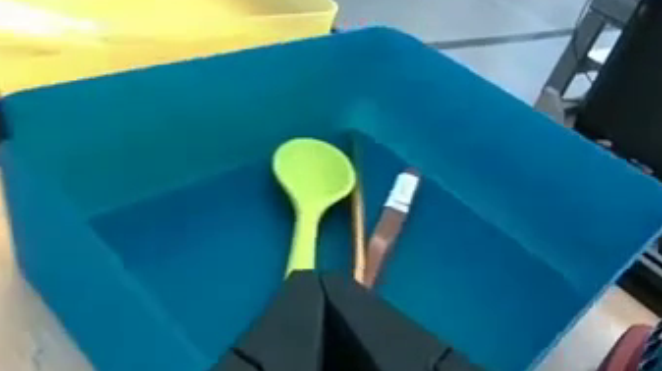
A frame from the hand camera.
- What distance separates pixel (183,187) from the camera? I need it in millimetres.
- ~312 millimetres
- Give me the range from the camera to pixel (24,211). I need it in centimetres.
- ~21.0 centimetres
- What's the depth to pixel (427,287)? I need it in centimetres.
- ~31.1 centimetres
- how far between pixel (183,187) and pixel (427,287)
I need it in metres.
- ~0.128 metres
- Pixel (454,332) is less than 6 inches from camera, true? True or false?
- false
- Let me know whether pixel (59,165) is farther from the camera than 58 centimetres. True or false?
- false
